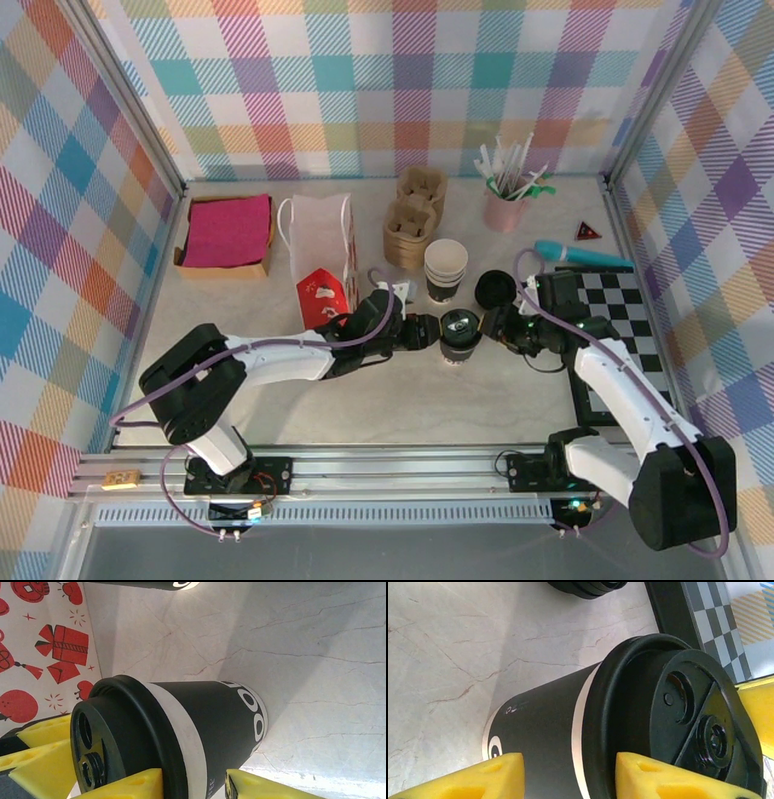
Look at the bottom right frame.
If I'm the end effector, what's the offset to the lid at (684, 716) from my fingertips? Use cm.
Answer: Right: 4.2 cm, up: 0.5 cm and forward: 1.9 cm.
